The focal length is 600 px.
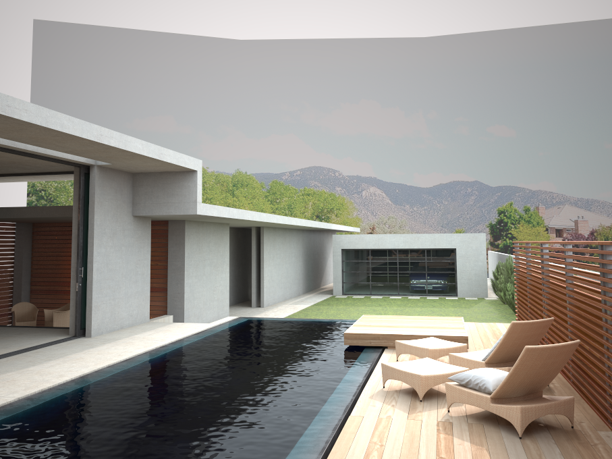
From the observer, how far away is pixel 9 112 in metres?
6.97

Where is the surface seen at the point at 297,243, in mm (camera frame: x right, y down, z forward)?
(-376, 625, 27537)

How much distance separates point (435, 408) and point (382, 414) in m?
0.62

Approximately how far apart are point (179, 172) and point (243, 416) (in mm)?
7348

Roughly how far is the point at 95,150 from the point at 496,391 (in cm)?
712

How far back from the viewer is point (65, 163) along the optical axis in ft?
35.7

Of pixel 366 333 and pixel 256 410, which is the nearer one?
pixel 256 410

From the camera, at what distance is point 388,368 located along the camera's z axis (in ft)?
23.8

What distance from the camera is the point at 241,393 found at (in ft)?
23.5

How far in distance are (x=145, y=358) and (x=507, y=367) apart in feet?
17.4

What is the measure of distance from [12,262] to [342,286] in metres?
14.9

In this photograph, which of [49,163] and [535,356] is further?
[49,163]

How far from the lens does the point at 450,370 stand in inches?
276

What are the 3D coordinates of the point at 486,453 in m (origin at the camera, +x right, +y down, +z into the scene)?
(1.49, 1.85, 5.11)

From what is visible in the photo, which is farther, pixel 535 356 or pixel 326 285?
pixel 326 285

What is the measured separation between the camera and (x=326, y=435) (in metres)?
5.63

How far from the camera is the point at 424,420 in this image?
6.03 m

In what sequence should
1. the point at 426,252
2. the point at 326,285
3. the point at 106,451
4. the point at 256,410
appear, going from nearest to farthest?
the point at 106,451 < the point at 256,410 < the point at 426,252 < the point at 326,285

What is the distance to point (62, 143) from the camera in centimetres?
891

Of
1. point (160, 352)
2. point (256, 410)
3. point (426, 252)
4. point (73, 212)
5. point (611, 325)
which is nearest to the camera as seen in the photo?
point (611, 325)

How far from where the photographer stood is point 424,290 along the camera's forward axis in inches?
1062

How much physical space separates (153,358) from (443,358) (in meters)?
4.43

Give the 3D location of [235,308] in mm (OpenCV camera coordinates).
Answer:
(-2575, 2863, 21883)
